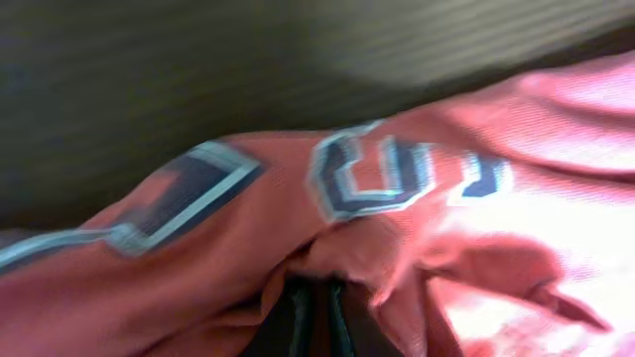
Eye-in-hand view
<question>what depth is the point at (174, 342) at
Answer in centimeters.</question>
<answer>It's 8.2 cm away.</answer>
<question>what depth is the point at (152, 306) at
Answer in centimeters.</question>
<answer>It's 7.7 cm away.</answer>
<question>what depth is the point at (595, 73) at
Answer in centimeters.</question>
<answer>It's 9.9 cm away.</answer>
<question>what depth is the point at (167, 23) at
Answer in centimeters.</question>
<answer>It's 7.7 cm away.</answer>
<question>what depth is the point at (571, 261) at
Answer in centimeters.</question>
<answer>It's 10.6 cm away.</answer>
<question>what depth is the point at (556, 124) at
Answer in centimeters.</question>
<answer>It's 9.3 cm away.</answer>
